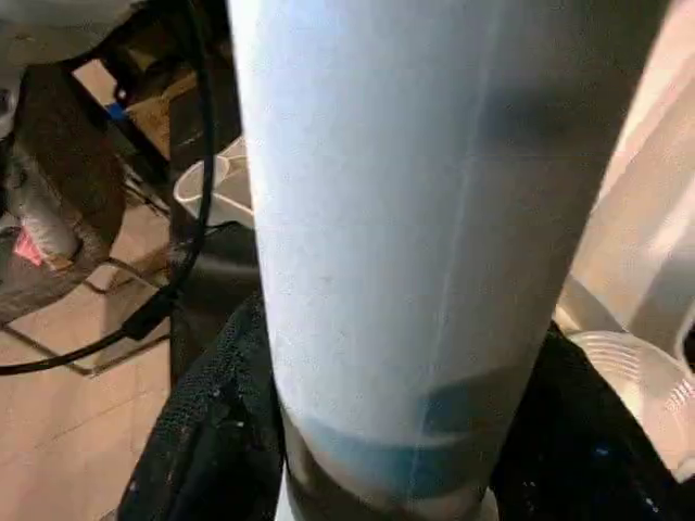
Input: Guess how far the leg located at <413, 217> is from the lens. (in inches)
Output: 1.8 in
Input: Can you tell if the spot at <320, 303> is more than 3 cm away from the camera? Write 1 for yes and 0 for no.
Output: 1
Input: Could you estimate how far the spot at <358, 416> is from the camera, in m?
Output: 0.062 m
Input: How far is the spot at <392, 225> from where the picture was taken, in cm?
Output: 4.7 cm
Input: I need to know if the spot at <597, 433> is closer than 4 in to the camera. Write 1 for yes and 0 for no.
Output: 1
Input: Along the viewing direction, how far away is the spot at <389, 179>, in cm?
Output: 4.4 cm
